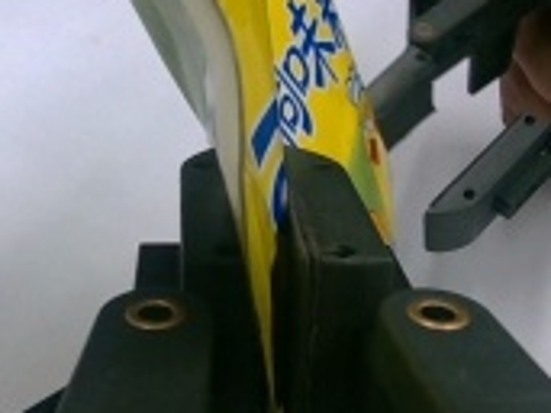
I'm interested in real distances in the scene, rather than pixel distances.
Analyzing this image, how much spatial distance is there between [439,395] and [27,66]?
292 mm

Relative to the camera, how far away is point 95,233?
243 millimetres

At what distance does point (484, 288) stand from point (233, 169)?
203 mm

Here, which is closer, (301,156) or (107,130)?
(301,156)

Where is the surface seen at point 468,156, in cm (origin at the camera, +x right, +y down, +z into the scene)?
(8.9, -2.3, 33.5)

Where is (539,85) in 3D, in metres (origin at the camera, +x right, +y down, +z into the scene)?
(0.091, -0.041, 0.253)

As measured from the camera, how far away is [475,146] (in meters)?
0.342

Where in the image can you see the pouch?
[288, 30]

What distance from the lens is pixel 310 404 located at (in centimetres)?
8.5

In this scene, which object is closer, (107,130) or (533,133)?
(533,133)

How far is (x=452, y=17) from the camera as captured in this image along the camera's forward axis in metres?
0.218

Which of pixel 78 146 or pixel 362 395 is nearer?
pixel 362 395

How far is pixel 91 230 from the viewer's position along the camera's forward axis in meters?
0.243

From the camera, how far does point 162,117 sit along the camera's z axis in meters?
0.306

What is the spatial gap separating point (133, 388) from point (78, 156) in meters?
0.221

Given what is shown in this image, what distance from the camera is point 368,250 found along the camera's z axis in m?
0.083

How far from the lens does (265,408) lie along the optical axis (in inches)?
3.53

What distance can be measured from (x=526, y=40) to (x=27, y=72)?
0.680ft
